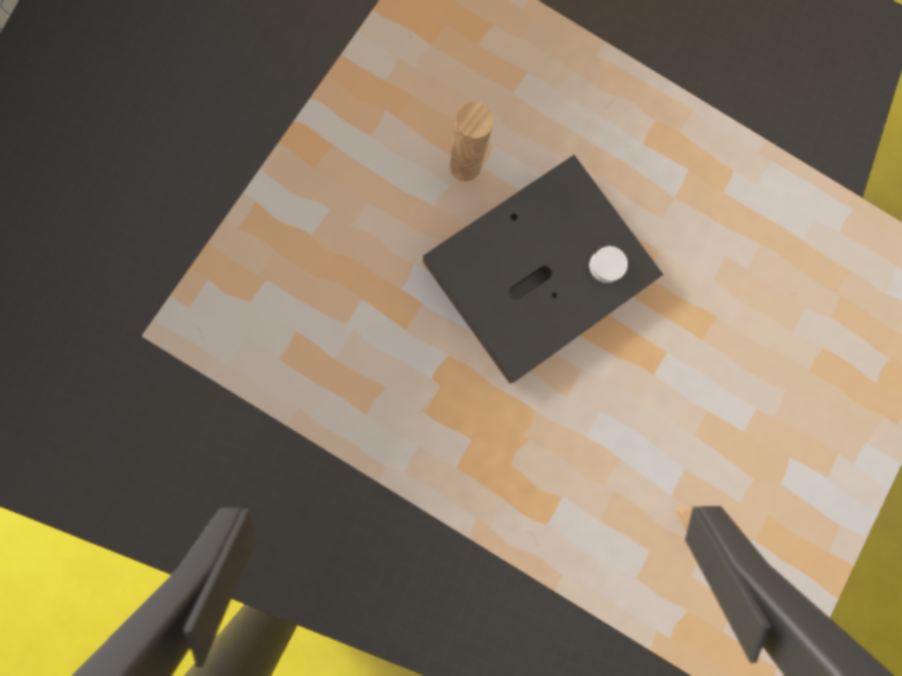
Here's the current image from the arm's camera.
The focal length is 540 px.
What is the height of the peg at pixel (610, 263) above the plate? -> 10 mm.
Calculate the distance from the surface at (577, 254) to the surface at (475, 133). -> 130 mm.
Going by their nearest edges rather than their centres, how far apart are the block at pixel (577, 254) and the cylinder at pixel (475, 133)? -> 36 mm.
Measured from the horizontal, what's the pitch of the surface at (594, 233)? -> 0°.
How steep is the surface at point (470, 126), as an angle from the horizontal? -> 1°.
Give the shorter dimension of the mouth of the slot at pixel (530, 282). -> 12 mm.
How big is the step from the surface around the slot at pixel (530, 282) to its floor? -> 20 mm.
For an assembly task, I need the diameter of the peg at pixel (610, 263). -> 28 mm.
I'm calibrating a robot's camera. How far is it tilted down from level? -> 82°.
